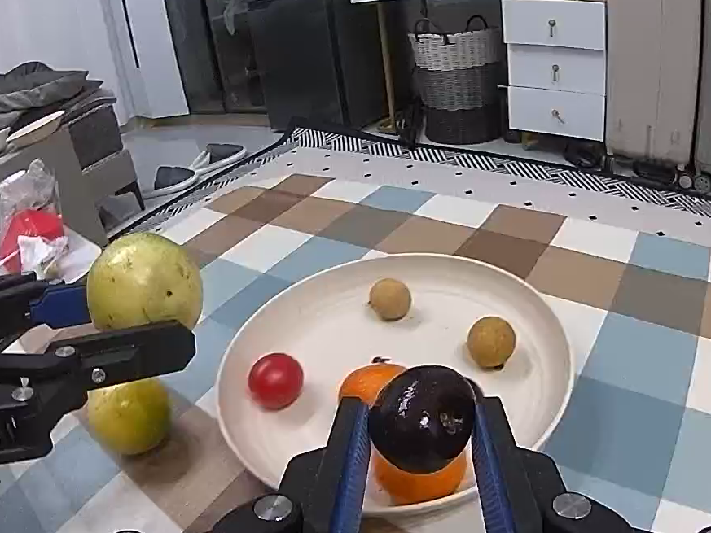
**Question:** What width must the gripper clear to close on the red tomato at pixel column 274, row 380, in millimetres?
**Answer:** 33 millimetres

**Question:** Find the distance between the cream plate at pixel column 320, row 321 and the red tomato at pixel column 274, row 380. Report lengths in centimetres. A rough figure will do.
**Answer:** 8 centimetres

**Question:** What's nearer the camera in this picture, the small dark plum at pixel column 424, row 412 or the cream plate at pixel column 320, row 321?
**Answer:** the small dark plum

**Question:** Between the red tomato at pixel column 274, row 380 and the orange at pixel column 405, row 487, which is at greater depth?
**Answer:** the red tomato

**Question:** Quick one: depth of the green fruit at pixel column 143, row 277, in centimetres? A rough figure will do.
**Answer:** 17 centimetres

